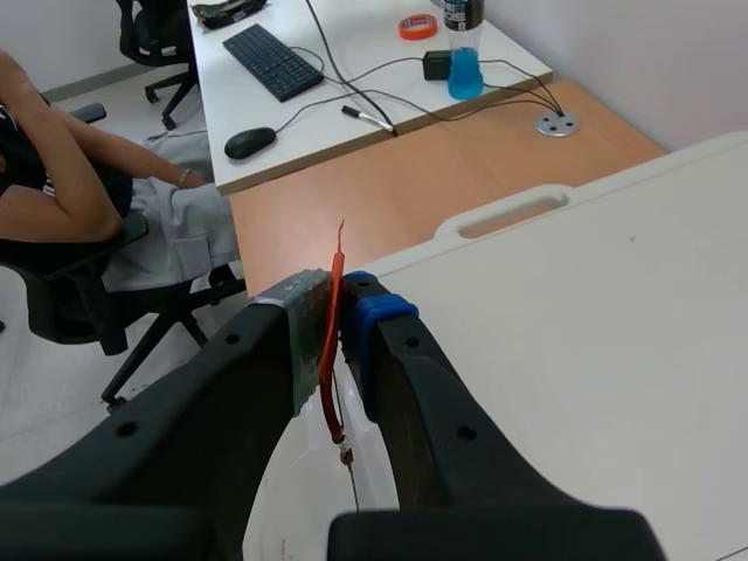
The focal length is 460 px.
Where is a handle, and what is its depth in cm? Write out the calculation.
Position in the image: (546, 195)
Edges: (435, 234), (573, 188)
Span in the image = sqrt((573 - 435)^2 + (234 - 188)^2) = 145 px
Real span ≈ 13.3 cm
Depth = focal length * real span / span in the image = 460 * 13.3 / 145 = 42.2 cm
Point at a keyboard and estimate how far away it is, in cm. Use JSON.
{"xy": [282, 70], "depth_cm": 102.4}
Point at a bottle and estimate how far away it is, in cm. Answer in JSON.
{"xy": [465, 32], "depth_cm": 78.2}
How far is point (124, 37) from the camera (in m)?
2.09
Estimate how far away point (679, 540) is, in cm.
24.1
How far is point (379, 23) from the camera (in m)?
1.12
